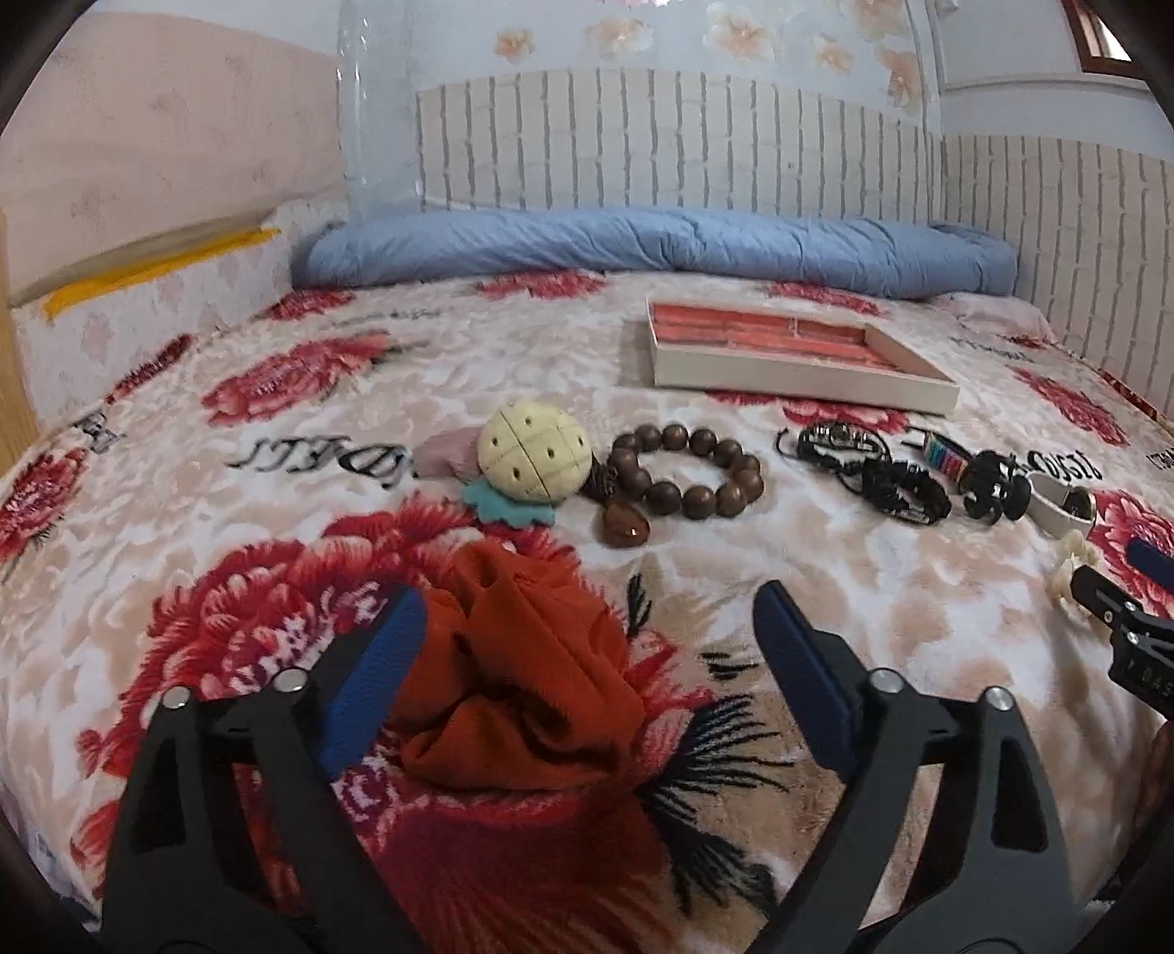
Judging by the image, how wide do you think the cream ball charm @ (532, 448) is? 0.061 metres
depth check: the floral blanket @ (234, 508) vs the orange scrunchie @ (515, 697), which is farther the floral blanket
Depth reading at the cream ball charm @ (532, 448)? 0.231 metres
